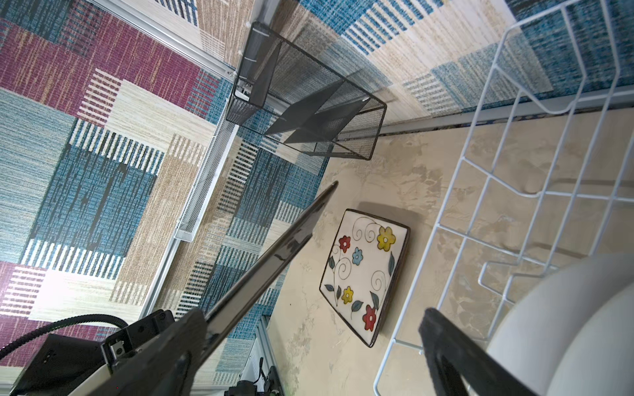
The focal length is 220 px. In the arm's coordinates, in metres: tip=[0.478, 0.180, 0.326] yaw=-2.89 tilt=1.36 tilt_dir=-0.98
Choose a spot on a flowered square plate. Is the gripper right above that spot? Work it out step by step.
Flowered square plate: pixel (366, 254)
Going straight down, the gripper lands at: (571, 372)
Error right in the picture ≈ -0.213 m
Error up in the picture ≈ 0.199 m
Picture right, in the arm's axes = (cos(yaw), sin(yaw)) = (cos(-2.89), sin(-2.89)) = (-0.969, -0.249)
Picture up, in the arm's axes = (-sin(yaw), cos(yaw)) = (0.249, -0.969)
Move = error right * picture right + error up * picture up = -0.213 * (-0.969, -0.249) + 0.199 * (0.249, -0.969) = (0.256, -0.140) m
Target = tip + move = (0.478, 0.180) + (0.256, -0.140) = (0.734, 0.040) m
Length of the move = sqrt(0.256^2 + (-0.140)^2) = 0.292 m
Lined up (within 0.02 m)? 0.292 >= 0.02, so no
